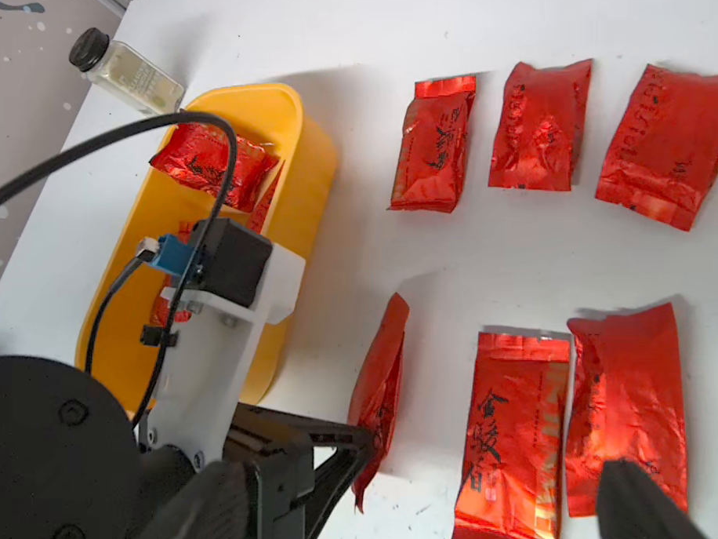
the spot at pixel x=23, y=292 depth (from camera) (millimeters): 646
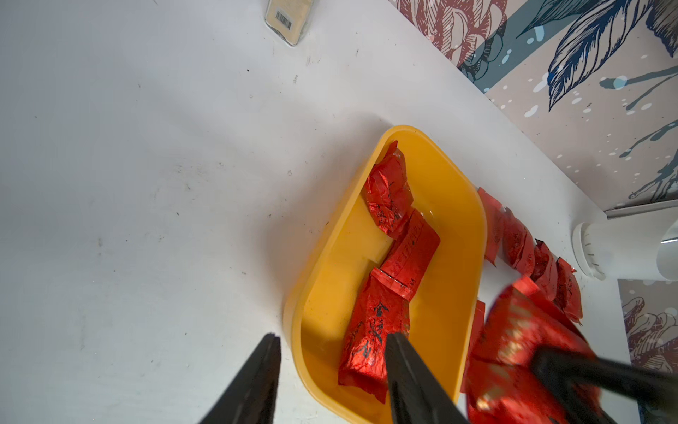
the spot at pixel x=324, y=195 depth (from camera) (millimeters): 257
